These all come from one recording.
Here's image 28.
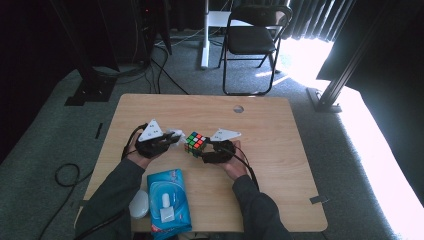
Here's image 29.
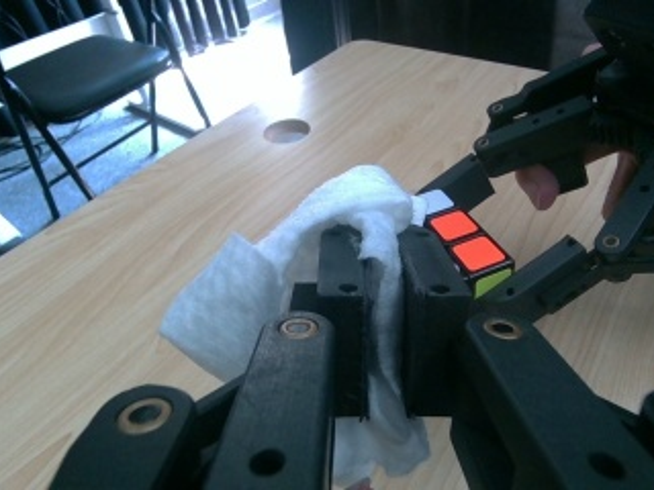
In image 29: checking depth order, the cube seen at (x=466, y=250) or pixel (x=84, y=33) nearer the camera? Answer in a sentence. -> Comparing the cube seen at (x=466, y=250) with pixel (x=84, y=33), the nearer to the camera is the cube seen at (x=466, y=250).
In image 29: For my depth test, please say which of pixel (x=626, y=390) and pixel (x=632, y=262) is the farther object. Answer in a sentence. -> In terms of distance to the camera, between pixel (x=626, y=390) and pixel (x=632, y=262) the larger belongs to pixel (x=626, y=390).
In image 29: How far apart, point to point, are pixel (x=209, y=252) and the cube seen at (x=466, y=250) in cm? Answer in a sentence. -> The cube seen at (x=466, y=250) lies at a distance from pixel (x=209, y=252) of about 23.5 cm.
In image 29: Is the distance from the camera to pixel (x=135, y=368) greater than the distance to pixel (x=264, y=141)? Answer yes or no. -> No.
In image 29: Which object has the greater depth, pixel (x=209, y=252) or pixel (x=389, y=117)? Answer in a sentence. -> Comparing pixel (x=209, y=252) with pixel (x=389, y=117), the object at greater depth is pixel (x=389, y=117).
